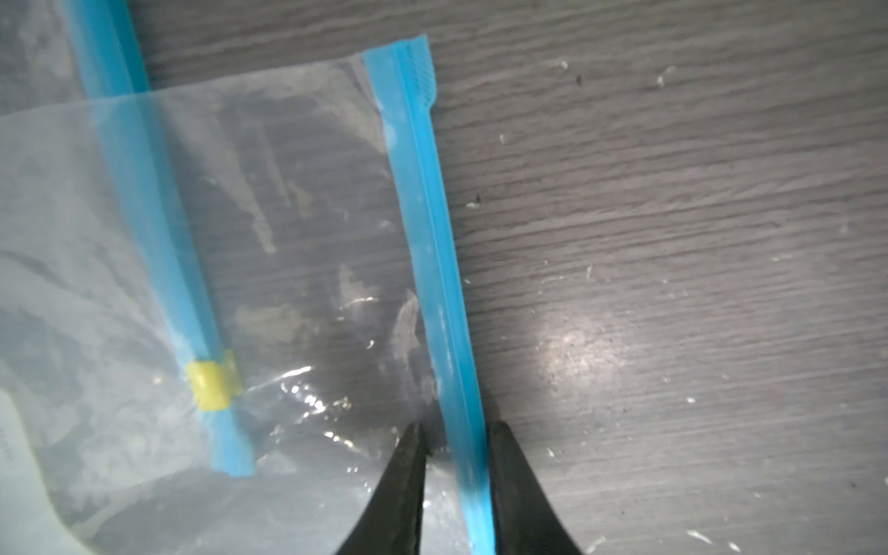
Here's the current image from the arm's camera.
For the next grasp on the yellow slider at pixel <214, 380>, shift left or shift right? left
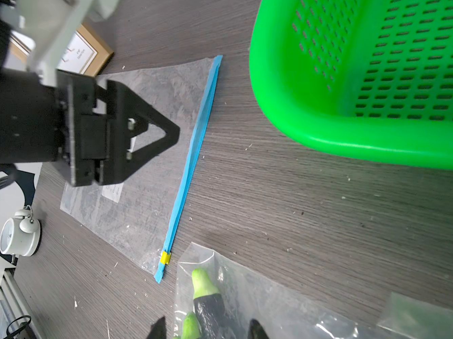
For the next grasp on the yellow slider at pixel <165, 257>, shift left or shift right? left
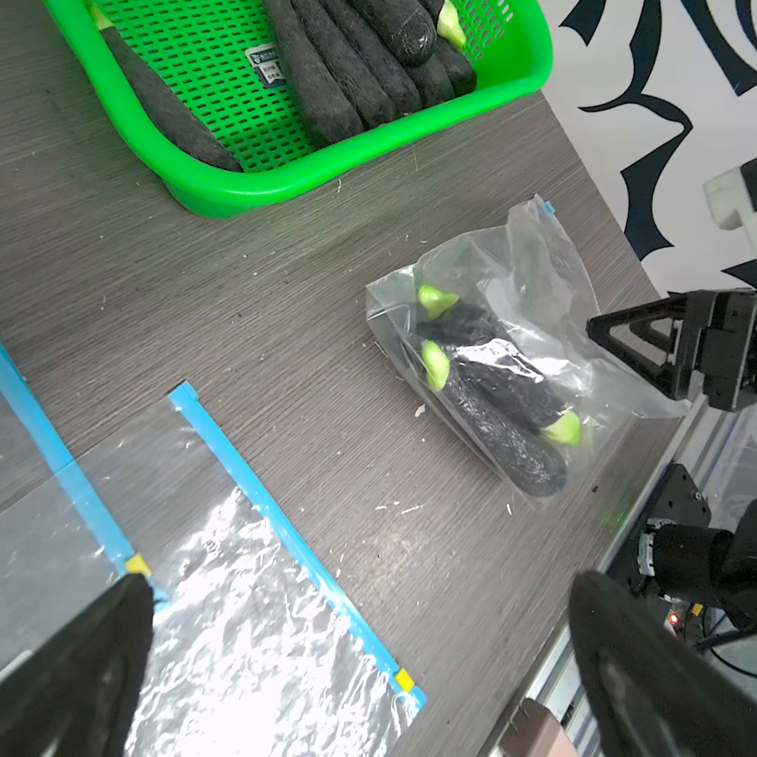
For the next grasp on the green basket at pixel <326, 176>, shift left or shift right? left
